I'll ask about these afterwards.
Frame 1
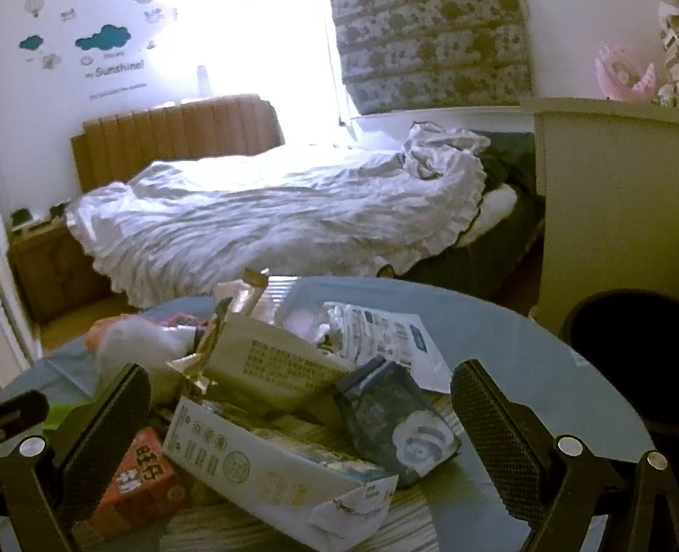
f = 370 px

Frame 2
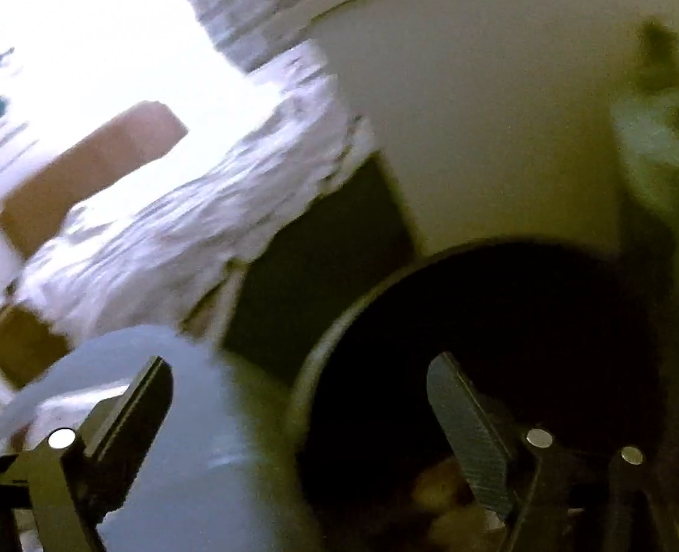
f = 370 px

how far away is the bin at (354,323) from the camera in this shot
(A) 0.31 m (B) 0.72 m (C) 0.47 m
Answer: A
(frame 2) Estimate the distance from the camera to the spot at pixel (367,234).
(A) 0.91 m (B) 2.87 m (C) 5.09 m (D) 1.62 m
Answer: A
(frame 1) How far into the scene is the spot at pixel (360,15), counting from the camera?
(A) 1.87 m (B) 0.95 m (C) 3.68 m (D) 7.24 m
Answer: A
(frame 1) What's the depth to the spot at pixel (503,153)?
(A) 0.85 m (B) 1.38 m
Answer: B
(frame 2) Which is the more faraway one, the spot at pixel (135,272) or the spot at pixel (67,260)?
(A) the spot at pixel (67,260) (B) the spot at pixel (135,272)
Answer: A
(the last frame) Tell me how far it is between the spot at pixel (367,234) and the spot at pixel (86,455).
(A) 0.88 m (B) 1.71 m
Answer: A
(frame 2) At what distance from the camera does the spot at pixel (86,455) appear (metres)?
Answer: 0.06 m
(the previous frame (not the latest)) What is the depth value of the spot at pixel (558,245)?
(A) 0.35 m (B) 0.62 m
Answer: B
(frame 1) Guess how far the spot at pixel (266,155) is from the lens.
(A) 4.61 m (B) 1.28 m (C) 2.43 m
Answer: C
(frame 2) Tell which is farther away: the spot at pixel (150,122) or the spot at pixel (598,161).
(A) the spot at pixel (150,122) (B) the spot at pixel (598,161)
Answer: A
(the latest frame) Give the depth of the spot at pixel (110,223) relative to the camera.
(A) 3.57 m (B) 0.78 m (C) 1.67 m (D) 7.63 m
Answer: C
